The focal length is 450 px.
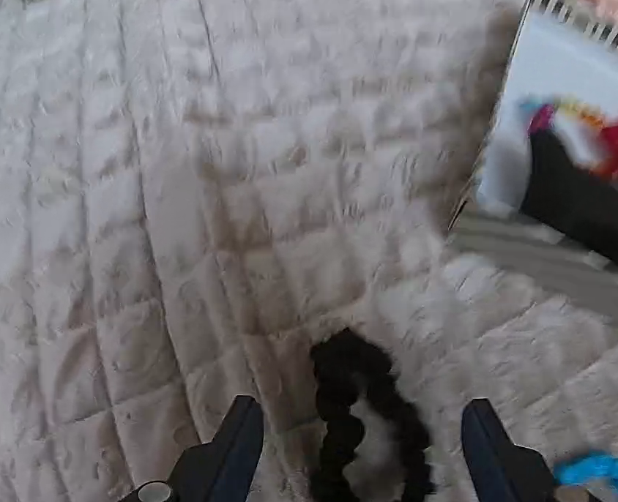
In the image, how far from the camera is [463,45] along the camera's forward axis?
0.890 feet

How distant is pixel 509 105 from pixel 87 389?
25.4 centimetres

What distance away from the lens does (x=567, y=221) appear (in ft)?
0.52

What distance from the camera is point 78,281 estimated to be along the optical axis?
0.17 meters

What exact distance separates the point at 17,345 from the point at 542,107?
0.971 ft

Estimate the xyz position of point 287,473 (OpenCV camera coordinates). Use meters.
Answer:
(-0.009, 0.076, 0.142)

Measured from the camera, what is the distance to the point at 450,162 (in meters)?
0.22

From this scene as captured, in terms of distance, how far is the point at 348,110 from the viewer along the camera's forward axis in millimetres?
229

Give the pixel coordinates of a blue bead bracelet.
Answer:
(608,475)

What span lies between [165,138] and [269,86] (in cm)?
6.2

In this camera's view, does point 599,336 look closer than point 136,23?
Yes

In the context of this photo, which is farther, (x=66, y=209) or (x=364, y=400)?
(x=66, y=209)

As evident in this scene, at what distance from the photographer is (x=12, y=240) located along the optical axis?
18.5 cm

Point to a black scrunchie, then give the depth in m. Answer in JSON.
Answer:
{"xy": [367, 453], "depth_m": 0.147}

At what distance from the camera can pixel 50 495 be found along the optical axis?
137 millimetres

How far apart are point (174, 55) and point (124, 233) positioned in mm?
122

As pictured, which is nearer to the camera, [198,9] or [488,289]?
[488,289]

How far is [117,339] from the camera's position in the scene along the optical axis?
16.4 cm

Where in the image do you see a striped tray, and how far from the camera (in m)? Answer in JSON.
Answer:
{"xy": [572, 255], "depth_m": 0.154}

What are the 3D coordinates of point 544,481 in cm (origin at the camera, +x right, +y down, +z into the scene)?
(4.6, 4.5, 7.2)
